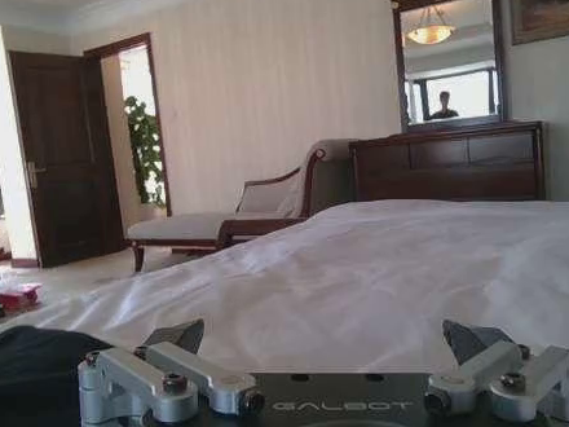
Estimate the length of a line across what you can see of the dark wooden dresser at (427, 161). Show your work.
Physical span ≈ 112.1 cm
Endpoints: (353, 161), (542, 161)
Span in pixels = 542 - 353 = 189 px
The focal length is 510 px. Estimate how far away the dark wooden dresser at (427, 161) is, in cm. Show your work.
Depth = focal length * physical span / span in pixels = 510 * 112.1 / 189 = 302.5 cm
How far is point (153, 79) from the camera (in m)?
4.73
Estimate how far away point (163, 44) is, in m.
4.60
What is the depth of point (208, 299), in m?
0.69
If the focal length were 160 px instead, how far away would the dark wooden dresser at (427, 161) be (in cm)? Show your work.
Depth = focal length * physical span / span in pixels = 160 * 112.1 / 189 = 94.9 cm
